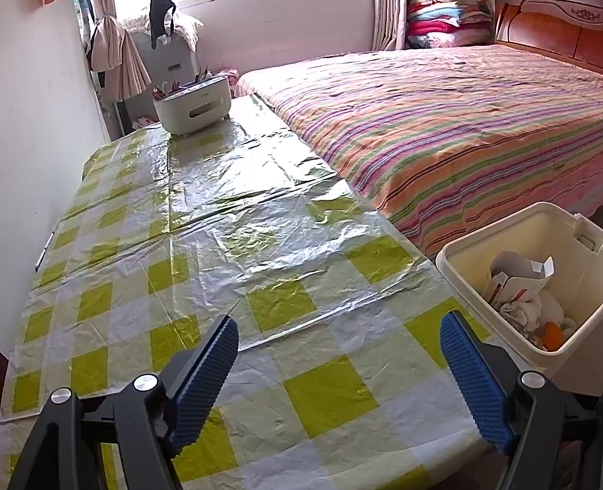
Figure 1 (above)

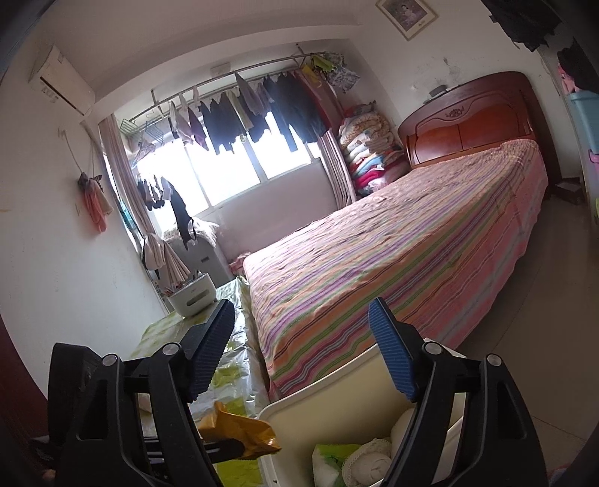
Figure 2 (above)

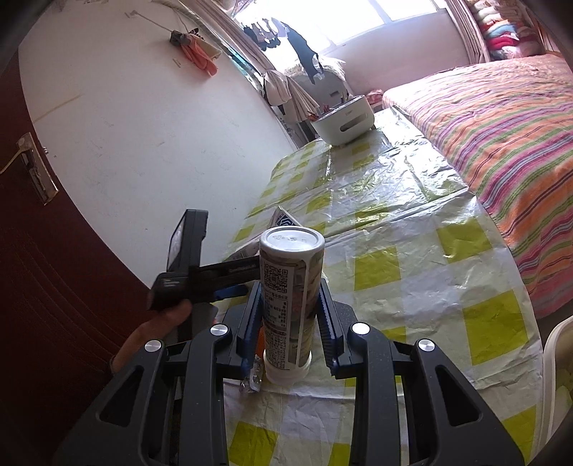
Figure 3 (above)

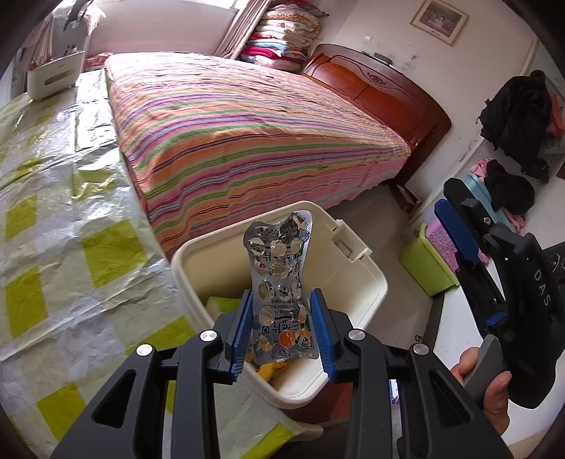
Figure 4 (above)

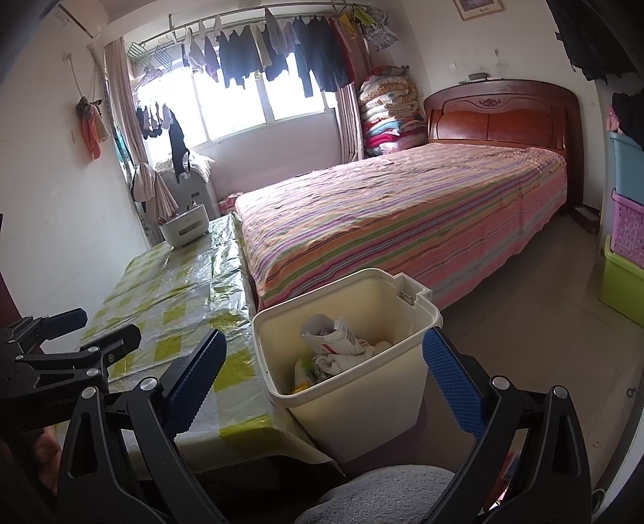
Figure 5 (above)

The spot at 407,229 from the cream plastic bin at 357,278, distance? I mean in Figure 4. 131.6 centimeters
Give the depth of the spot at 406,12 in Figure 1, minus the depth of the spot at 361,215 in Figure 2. 105.6 centimeters
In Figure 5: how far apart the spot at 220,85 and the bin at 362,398 299.2 centimeters
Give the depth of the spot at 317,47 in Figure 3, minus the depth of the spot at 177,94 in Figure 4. 142.1 centimeters
